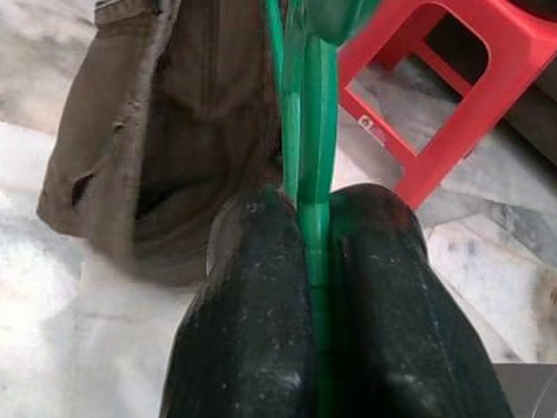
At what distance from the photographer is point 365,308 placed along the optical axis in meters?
0.063

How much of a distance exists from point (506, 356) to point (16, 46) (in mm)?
1087

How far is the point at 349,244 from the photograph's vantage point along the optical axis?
7.2 centimetres

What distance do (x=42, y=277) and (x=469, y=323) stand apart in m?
0.826

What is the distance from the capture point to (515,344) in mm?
1047

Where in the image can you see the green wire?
(312, 60)

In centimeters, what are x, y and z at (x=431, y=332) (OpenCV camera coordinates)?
(1.7, 1.4, 6.0)

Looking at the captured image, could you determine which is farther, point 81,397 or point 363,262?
point 81,397

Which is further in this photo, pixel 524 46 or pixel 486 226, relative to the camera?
pixel 486 226

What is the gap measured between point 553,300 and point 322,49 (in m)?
1.234

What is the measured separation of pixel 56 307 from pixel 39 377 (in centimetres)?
10.0

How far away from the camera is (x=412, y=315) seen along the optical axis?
0.061 metres

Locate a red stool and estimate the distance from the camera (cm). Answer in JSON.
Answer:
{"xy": [434, 60], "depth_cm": 122.9}

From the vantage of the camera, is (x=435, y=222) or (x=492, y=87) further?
(x=435, y=222)

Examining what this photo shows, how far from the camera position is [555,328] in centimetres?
110.9

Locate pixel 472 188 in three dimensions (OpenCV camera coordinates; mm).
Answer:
(449, -49, 1235)

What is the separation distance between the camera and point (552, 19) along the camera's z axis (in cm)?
83.0

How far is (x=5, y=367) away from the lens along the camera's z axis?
72.0cm

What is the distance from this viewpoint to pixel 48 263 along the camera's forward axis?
806 millimetres
